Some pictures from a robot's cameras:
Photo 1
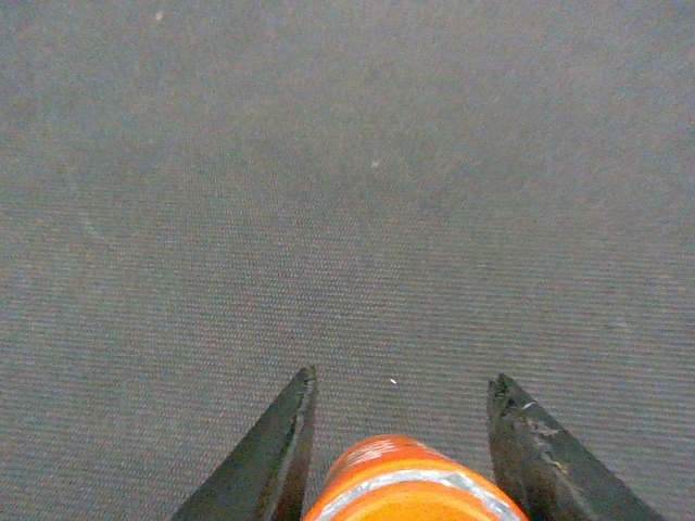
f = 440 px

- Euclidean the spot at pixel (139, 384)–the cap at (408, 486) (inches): 5.7
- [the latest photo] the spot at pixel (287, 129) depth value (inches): 9.1
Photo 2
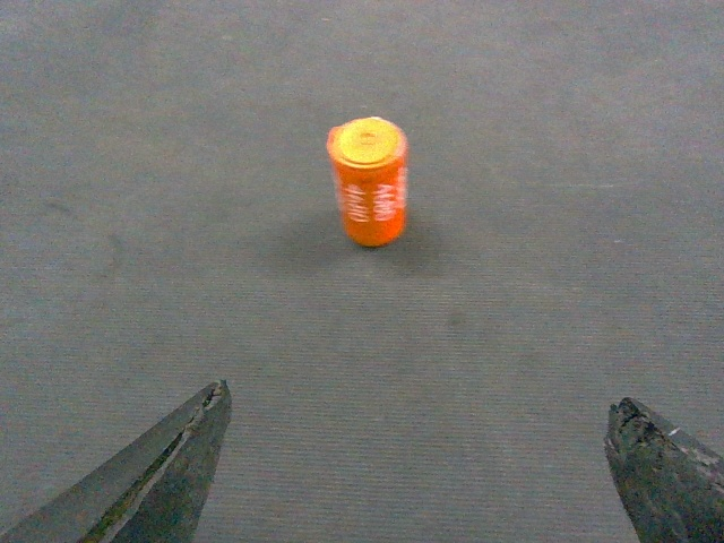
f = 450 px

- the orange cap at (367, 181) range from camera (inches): 10.1
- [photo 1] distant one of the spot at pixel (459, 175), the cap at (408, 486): spot at pixel (459, 175)
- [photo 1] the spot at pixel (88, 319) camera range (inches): 7.4
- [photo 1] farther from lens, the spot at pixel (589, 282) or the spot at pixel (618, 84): spot at pixel (618, 84)
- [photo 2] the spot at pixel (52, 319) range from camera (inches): 11.8
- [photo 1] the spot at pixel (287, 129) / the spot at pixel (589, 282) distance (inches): 6.4
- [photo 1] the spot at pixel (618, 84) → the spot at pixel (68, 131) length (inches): 11.9
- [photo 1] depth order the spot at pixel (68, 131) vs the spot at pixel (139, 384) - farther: spot at pixel (68, 131)
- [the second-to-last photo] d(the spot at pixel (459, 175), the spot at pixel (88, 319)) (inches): 7.2
